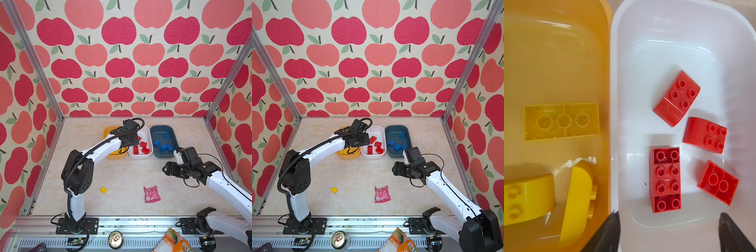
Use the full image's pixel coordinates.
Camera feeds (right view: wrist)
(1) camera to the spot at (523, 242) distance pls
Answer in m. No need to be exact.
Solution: 0.20m.
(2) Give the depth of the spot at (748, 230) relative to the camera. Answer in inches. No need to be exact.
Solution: 7in.
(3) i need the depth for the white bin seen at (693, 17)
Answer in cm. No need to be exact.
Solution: 18cm.
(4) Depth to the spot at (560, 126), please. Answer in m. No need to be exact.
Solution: 0.19m.
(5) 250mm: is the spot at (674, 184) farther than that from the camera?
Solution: No.
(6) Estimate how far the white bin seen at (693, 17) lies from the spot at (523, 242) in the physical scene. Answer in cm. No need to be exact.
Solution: 27cm.
